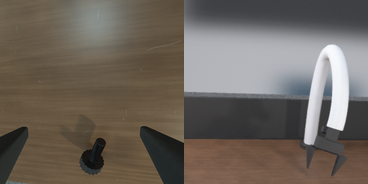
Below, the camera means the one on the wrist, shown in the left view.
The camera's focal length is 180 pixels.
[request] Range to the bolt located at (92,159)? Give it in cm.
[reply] 20.9 centimeters
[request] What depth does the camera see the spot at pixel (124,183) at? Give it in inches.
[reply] 9.6 inches
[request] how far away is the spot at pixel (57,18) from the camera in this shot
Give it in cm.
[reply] 16.5 centimeters
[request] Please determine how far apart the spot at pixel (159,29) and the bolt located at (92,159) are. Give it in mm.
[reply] 153 millimeters
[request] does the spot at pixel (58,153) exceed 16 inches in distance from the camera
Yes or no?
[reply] no
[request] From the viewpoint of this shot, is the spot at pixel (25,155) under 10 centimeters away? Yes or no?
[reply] no
